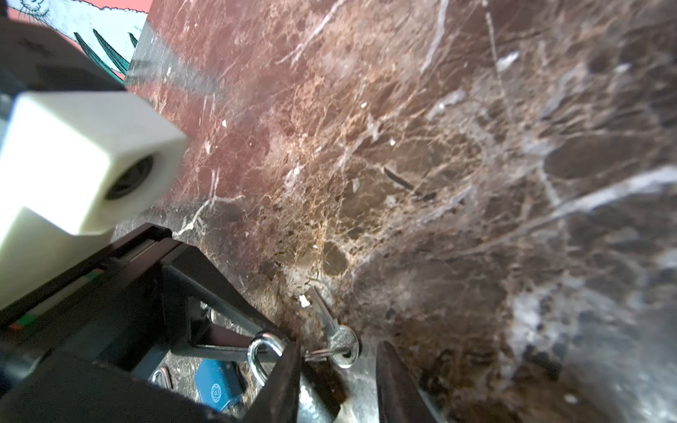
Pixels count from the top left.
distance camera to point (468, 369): 3.3 inches
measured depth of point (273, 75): 6.5 inches
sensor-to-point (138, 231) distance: 5.1 inches
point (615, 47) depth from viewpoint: 2.7 inches
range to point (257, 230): 6.4 inches
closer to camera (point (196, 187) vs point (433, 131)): point (433, 131)
